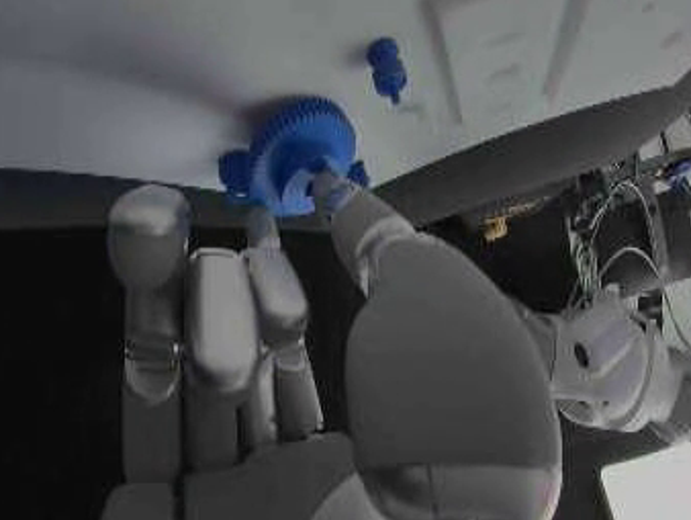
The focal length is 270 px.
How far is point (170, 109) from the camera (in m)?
0.100
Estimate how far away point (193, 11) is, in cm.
6.3
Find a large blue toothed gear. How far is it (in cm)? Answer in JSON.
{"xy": [309, 136], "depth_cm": 12.8}
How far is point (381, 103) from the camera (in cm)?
13.6
